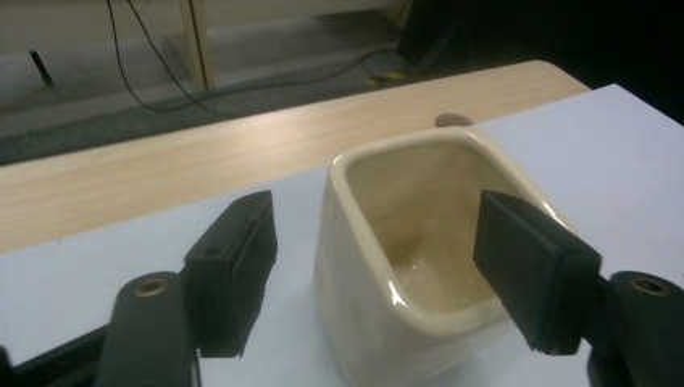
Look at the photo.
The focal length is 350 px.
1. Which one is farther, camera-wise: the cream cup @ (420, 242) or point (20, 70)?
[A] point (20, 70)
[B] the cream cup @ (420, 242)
[A]
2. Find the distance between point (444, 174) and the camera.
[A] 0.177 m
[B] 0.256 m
[A]
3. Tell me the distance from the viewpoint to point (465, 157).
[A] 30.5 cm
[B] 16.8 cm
[B]
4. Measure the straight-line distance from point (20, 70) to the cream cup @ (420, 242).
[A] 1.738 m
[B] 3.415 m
[A]
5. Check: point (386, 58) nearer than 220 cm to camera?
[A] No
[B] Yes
[B]
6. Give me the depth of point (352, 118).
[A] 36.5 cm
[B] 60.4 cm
[A]
